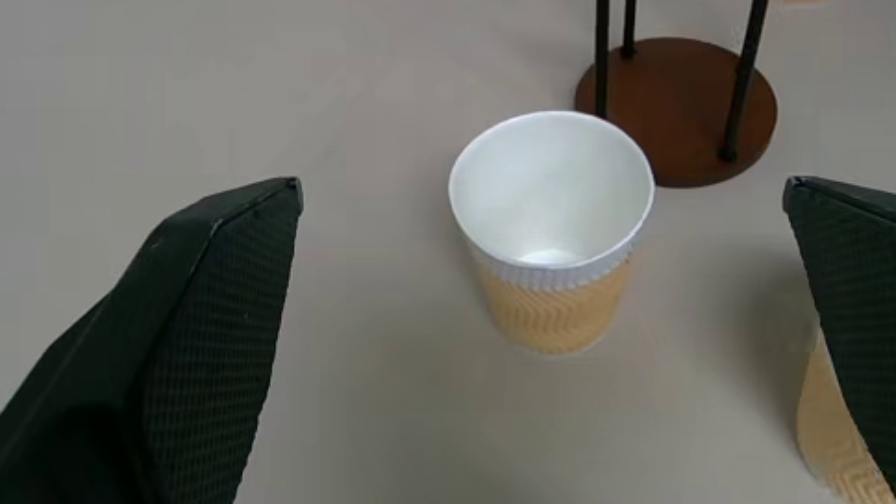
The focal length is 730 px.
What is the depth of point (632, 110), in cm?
38.6
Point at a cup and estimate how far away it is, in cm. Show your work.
Pixel: (548, 189)
Opposite edges: (524, 118), (604, 329)
Apparent size = √((604 - 524)² + (329 - 118)²) = 226 px
Actual size ≈ 9.1 cm
Depth = focal length × actual size / apparent size = 730 × 9.1 / 226 = 29.4 cm
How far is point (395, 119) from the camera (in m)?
0.421
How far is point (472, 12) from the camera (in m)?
0.476
